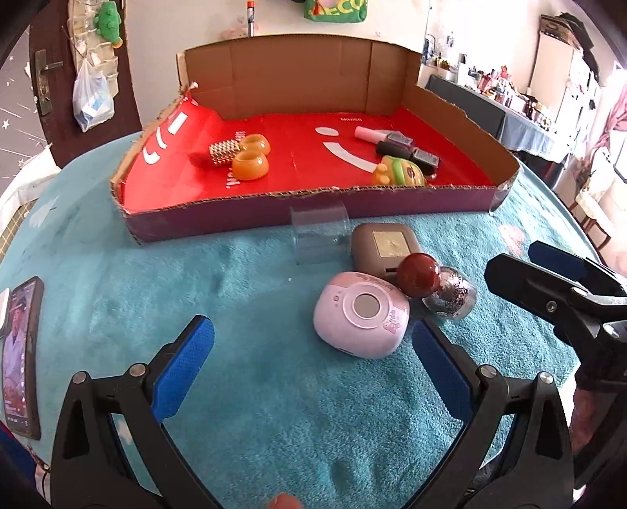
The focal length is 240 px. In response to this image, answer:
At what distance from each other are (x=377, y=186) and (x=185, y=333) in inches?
5.54

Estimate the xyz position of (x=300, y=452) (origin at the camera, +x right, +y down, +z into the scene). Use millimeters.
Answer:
(-5, 100, 88)

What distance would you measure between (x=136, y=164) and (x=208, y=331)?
0.483 ft

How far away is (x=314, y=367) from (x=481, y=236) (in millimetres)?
193

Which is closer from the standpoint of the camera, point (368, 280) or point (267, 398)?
point (267, 398)

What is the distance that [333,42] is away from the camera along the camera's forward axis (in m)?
0.258

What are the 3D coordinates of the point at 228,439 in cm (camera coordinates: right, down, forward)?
(-4.2, 9.6, 8.9)

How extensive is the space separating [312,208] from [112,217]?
0.212 metres

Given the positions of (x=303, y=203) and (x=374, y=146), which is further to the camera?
(x=374, y=146)

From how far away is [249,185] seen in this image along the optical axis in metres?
0.214

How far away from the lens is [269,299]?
5.73 inches

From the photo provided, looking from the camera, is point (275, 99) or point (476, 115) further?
point (476, 115)

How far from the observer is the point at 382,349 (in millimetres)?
112

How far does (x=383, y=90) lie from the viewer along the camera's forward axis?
32.8 cm

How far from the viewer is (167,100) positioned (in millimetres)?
1007

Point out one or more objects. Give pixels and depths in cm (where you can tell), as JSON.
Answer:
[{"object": "phone", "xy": [22, 357]}, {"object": "cluttered side table", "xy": [521, 105]}, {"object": "studded block", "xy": [224, 153], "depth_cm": 22.2}, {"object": "red ball cap", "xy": [435, 284], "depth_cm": 12.3}, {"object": "green toy", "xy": [400, 173], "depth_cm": 18.3}, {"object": "brown case", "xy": [385, 246], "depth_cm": 15.5}]

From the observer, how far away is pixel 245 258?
165 millimetres

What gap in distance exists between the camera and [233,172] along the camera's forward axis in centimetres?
21.7
